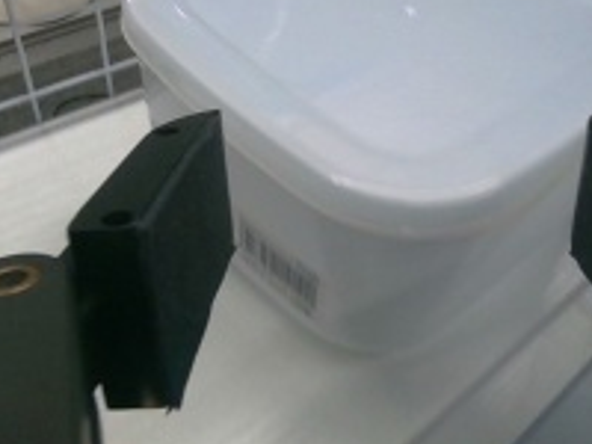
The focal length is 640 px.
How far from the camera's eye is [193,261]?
96mm

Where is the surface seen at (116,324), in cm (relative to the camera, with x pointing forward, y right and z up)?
(8.2, -2.2, -1.2)

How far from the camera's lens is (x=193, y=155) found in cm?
9.7

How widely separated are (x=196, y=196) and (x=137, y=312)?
2.1 cm

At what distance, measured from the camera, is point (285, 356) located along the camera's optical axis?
0.164m

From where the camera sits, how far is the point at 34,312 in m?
0.073

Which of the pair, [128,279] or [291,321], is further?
[291,321]

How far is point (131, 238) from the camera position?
79mm

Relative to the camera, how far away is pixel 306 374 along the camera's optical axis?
161mm

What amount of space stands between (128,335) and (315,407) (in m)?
0.083

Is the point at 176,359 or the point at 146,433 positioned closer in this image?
the point at 176,359

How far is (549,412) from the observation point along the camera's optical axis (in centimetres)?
37.4

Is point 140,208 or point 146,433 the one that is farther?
point 146,433

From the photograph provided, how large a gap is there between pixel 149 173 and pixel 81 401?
38 mm

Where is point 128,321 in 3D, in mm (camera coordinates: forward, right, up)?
(82, -20, -12)

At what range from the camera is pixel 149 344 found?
0.272ft
